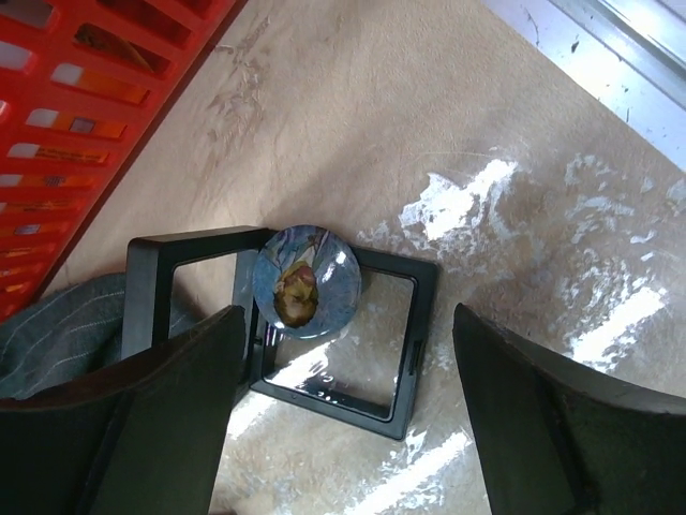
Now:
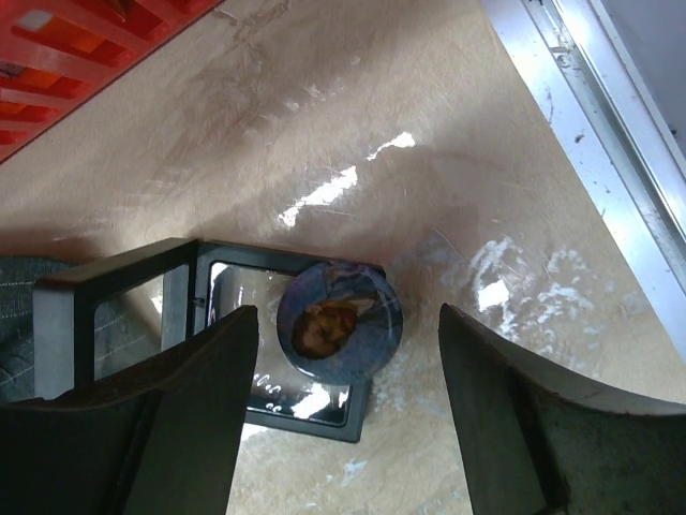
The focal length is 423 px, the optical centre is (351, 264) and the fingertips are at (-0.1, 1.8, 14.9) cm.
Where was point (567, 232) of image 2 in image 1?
[576, 138]
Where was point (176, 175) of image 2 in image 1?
[211, 188]
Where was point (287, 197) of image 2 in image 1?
[298, 181]
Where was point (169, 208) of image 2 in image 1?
[211, 218]
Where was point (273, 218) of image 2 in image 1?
[289, 203]
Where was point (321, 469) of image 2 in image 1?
[383, 446]
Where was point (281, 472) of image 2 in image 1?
[346, 454]
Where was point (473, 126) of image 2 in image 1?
[446, 64]
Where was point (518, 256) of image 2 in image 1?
[529, 178]
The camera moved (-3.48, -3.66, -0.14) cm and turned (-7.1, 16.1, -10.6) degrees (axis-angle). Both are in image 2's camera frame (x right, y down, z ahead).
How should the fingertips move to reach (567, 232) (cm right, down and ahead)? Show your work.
In image 1: (576, 138)
Lens distortion: small
With the camera's turn undone = (576, 138) rotated by (7.1, -16.1, 10.6) degrees = (468, 126)
Parallax in y = 126 − 232 = -106 px
Pixels from centre = 126 − 264 = -138 px
Depth = (focal length × move down − pixels from centre × move ahead) ÷ parallax = (423 × (-3.66) − (-138) × (-0.14)) ÷ (-106) = (-1548.18 − 19.32) ÷ (-106) = -1567.5 ÷ (-106) = 14.8 cm
Right of the camera = (x − centre x) × depth ÷ focal length = (567 − 351) × 14.8 ÷ 423 = 7.6 cm
Down from the camera = (y − centre y) × depth ÷ focal length = (232 − 264) × 14.8 ÷ 423 = -1.1 cm
Offset = (right, down, depth) − fingertips = (7.6, -1.1, 14.8) − (-0.1, 1.8, 14.9) = (7.7, -2.9, -0.1) cm
Between the fingers? no
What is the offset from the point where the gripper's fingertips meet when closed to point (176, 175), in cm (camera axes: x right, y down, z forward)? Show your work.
In image 1: (211, 188)
Lens distortion: small
With the camera's turn undone = (211, 188) rotated by (7.1, -16.1, 10.6) degrees = (79, 75)
Parallax in y = 75 − 175 = -100 px
Pixels from centre = 75 − 264 = -189 px
Depth = (focal length × move down − pixels from centre × move ahead) ÷ parallax = (423 × (-3.66) − (-189) × (-0.14)) ÷ (-100) = (-1548.18 − 26.46) ÷ (-100) = -1574.64 ÷ (-100) = 15.7 cm
Right of the camera = (x − centre x) × depth ÷ focal length = (176 − 351) × 15.7 ÷ 423 = -6.5 cm
Down from the camera = (y − centre y) × depth ÷ focal length = (175 − 264) × 15.7 ÷ 423 = -3.3 cm
Offset = (right, down, depth) − fingertips = (-6.5, -3.3, 15.7) − (-0.1, 1.8, 14.9) = (-6.4, -5.1, 0.8) cm
Between the fingers? no
